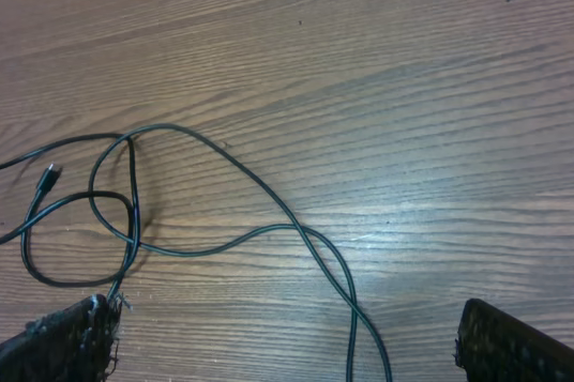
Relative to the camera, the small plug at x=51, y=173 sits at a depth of 0.355 m.
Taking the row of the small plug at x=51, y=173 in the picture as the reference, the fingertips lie below it.
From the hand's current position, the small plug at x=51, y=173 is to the left.
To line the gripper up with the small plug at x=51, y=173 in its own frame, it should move 0.250 m left and 0.063 m down.
